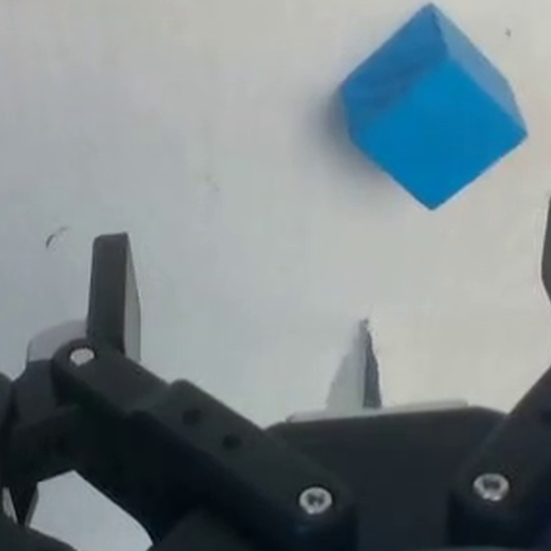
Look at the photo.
width check, the blue cube vs 88 mm: is it wider
Answer: No
What is the distance between the camera and the blue cube (millimetres)? Just the number.
Answer: 443
